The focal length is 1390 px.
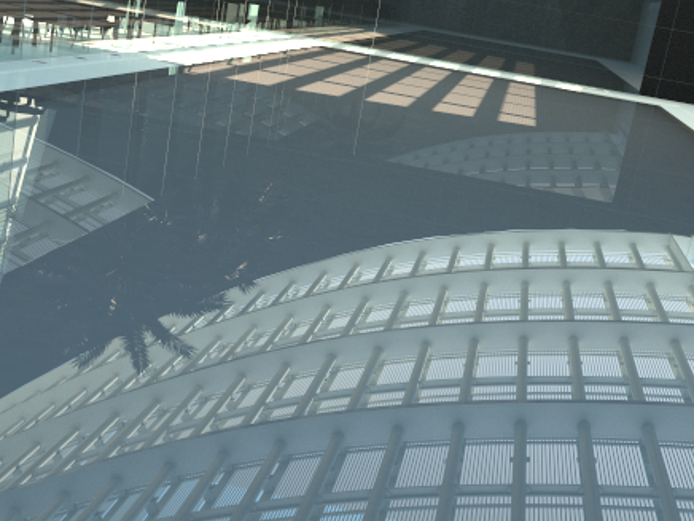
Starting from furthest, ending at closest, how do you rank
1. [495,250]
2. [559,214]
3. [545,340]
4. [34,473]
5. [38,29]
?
[38,29] > [559,214] > [495,250] > [545,340] > [34,473]

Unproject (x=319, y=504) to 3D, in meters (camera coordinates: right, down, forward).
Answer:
(-0.09, 0.79, 4.48)

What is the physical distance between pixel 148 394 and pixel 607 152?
15375 millimetres

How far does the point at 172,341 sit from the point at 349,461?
148 centimetres

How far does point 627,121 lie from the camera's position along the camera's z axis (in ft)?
90.1

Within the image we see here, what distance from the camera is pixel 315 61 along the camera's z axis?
29.6 meters

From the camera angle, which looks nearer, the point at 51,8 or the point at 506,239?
the point at 506,239

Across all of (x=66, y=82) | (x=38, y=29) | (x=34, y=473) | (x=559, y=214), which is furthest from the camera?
(x=38, y=29)

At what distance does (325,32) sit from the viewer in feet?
126

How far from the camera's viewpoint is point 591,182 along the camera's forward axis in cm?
1572

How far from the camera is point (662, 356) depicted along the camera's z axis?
7.63 meters

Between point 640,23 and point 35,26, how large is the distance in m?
22.5

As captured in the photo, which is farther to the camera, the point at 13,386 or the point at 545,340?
the point at 545,340

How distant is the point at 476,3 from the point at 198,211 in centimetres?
2928

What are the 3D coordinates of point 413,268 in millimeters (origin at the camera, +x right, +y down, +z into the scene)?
(413, 62, 8888)

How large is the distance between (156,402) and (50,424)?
22.1 inches

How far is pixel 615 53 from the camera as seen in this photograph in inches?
1484

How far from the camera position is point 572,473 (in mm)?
5276

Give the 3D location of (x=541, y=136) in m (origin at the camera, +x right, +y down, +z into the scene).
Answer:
(2.78, -1.71, 20.73)

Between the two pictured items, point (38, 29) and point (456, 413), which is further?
point (38, 29)

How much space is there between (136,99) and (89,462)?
39.3 ft

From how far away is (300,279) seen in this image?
7.96 m

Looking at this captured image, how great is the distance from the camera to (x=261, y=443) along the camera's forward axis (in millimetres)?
4987
